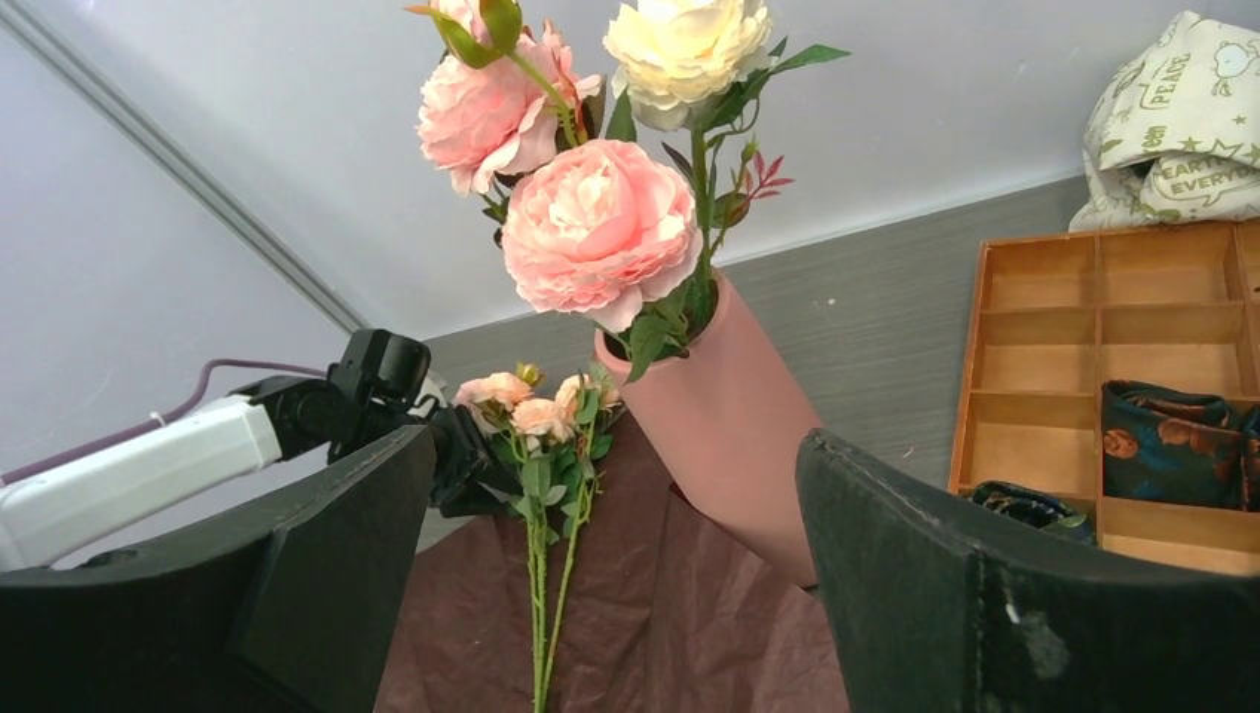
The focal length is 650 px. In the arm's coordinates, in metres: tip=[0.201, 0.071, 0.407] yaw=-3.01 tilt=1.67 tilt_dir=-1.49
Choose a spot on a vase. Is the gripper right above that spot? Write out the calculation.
Vase: at (719, 404)
Spot straight below the gripper: below the image
Error right in the image ~ -0.021 m
Error up in the image ~ 0.154 m
Image right, in the arm's axes = (cos(yaw), sin(yaw)) = (cos(-3.01), sin(-3.01)) = (-0.991, -0.131)
Image up, in the arm's axes = (-sin(yaw), cos(yaw)) = (0.131, -0.991)
Move = error right * image right + error up * image up = -0.021 * (-0.991, -0.131) + 0.154 * (0.131, -0.991) = (0.041, -0.150) m
Target = tip + move = (0.201, 0.071) + (0.041, -0.150) = (0.242, -0.079) m
Distance to move = sqrt(0.041**2 + (-0.150)**2) = 0.156 m
Lined up (within 0.02 m)? 0.156 >= 0.02, so no
